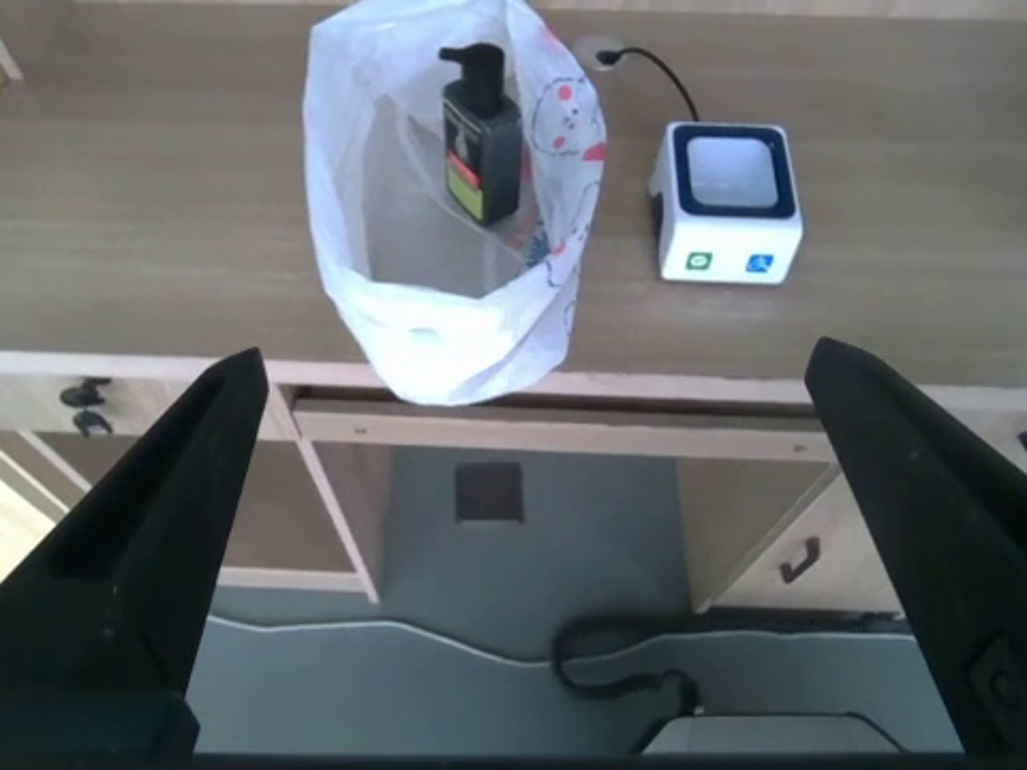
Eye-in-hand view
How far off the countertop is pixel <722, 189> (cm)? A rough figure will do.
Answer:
6 cm.
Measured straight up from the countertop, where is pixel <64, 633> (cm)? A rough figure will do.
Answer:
34 cm.
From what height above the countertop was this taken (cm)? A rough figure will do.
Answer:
42 cm.
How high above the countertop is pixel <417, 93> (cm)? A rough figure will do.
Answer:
4 cm.
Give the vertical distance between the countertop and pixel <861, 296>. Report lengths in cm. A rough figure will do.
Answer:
0 cm.
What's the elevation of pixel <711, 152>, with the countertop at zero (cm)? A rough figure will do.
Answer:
6 cm.
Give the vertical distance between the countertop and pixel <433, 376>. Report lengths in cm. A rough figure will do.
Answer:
4 cm.
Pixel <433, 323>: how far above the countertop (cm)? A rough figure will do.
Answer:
9 cm.
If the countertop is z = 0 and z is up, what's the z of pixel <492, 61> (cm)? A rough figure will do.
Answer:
13 cm.
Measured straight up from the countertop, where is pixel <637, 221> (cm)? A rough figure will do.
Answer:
0 cm.
